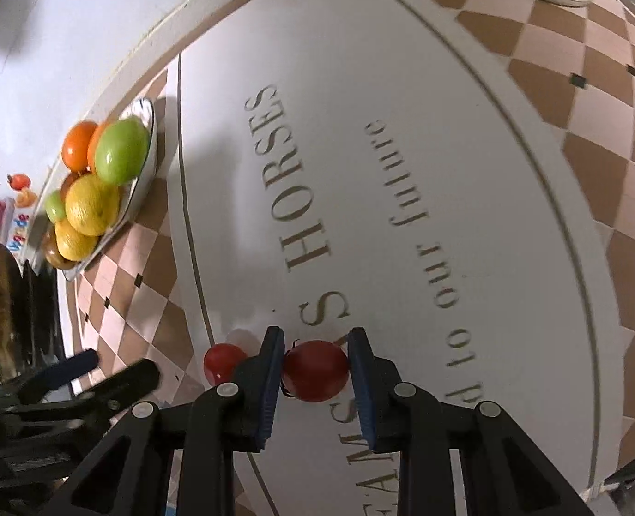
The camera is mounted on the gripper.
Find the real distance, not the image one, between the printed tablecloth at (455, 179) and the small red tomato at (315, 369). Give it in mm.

114 millimetres

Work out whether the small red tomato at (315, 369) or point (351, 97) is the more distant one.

point (351, 97)

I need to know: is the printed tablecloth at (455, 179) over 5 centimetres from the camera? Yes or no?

yes

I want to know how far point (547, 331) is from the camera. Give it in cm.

10.4 centimetres

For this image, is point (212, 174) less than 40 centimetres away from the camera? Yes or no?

yes

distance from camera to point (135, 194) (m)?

0.202 metres

